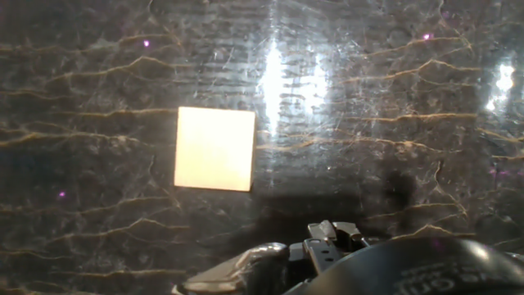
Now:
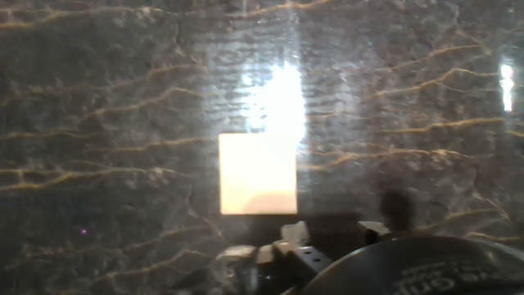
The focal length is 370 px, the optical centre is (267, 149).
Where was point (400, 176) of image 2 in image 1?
[364, 165]
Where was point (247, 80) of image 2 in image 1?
[219, 55]
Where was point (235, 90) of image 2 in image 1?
[206, 64]
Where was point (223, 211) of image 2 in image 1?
[176, 183]
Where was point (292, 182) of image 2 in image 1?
[249, 160]
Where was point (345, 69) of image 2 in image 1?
[320, 51]
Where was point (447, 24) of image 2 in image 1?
[430, 14]
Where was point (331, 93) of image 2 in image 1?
[303, 75]
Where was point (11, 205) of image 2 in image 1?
out of view
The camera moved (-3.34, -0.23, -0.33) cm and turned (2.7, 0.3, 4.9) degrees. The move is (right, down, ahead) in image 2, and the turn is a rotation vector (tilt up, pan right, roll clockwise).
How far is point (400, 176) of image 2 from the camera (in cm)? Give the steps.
Same point in image 1: (364, 165)
Lens distortion: small
With the camera's turn undone = (364, 165) rotated by (-2.7, -0.3, -4.9) degrees = (364, 174)
Parallax in x = 364 − 400 = -36 px
Pixels from centre = 364 − 267 = 97 px
Depth = (focal length × move right − pixels from centre × move ahead) ÷ parallax = (370 × (-3.34) − 97 × (-0.33)) ÷ (-36) = (-1235.8 − (-32.01)) ÷ (-36) = -1203.79 ÷ (-36) = 33.4 cm
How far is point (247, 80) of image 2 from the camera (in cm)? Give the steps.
Same point in image 1: (219, 55)
Lens distortion: small
With the camera's turn undone = (219, 55) rotated by (-2.7, -0.3, -4.9) degrees = (211, 78)
Parallax in x = 211 − 247 = -36 px
Pixels from centre = 211 − 267 = -56 px
Depth = (focal length × move right − pixels from centre × move ahead) ÷ parallax = (370 × (-3.34) − (-56) × (-0.33)) ÷ (-36) = (-1235.8 − 18.48) ÷ (-36) = -1254.28 ÷ (-36) = 34.8 cm
